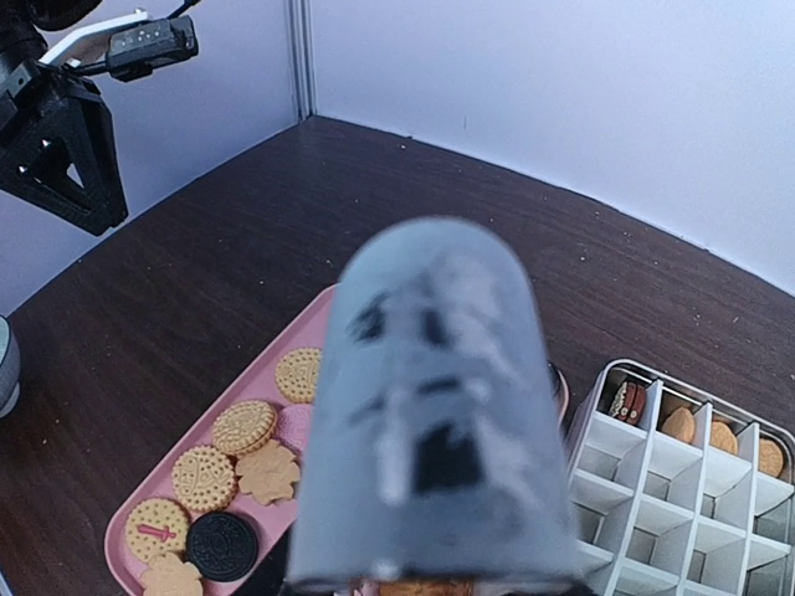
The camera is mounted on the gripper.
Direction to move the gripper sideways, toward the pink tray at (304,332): left.
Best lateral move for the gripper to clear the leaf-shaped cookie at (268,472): right.
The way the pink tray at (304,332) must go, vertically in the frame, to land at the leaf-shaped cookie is down.
